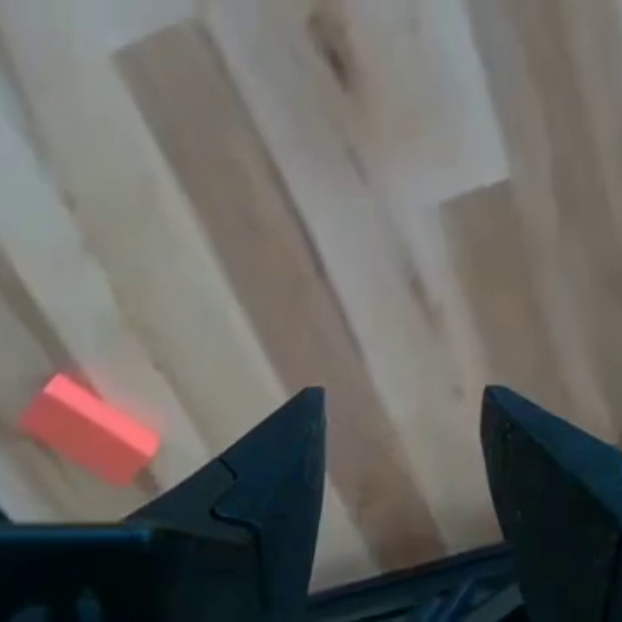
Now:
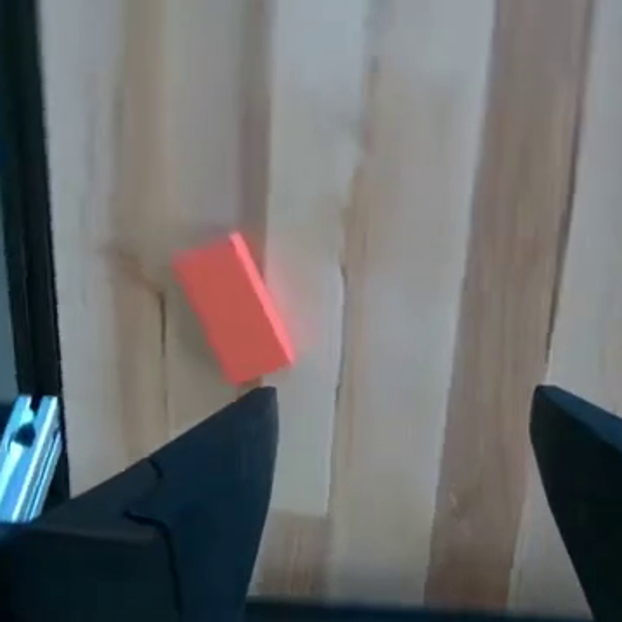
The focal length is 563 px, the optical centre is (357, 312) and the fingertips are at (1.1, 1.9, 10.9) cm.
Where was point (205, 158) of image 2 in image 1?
out of view
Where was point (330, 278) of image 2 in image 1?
[150, 375]
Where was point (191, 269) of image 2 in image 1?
[34, 417]
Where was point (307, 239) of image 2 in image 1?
[115, 354]
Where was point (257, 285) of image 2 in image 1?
[91, 411]
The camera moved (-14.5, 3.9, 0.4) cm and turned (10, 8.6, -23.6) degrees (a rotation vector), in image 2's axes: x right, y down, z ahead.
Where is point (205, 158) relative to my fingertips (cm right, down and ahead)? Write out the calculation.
Same point in image 1: out of view, so can't triangulate
Depth ≈ 23.8 cm
Right of the camera = (x − centre x) × depth / focal length = (205 − 357) × 23.8 / 563 = -6.4 cm
Down from the camera = (y − centre y) × depth / focal length = (158 − 312) × 23.8 / 563 = -6.5 cm
Offset = (right, down, depth) − fingertips = (-6.4, -6.5, 23.8) − (1.1, 1.9, 10.9) = (-7.5, -8.4, 12.9) cm
Between the fingers? no
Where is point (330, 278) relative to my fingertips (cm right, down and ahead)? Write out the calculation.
Same point in image 1: (150, 375)
Lens distortion: small
Corrected for the turn = (150, 375) rotated by (-10, -8.6, 23.6) degrees = (14, 366)
Disparity in x = 14 − 330 = -316 px
Pixels from centre = 14 − 357 = -343 px
Depth = (focal length × move right − pixels from centre × move ahead) / disparity = (563 × (-14.5) − (-343) × 0.4) / (-316) = (-8163.5 − (-137.2)) / (-316) = -8026.3 / (-316) = 25.4 cm
Right of the camera = (x − centre x) × depth / focal length = (330 − 357) × 25.4 / 563 = -1.2 cm
Down from the camera = (y − centre y) × depth / focal length = (278 − 312) × 25.4 / 563 = -1.5 cm
Offset = (right, down, depth) − fingertips = (-1.2, -1.5, 25.4) − (1.1, 1.9, 10.9) = (-2.3, -3.4, 14.5) cm
Between the fingers? no
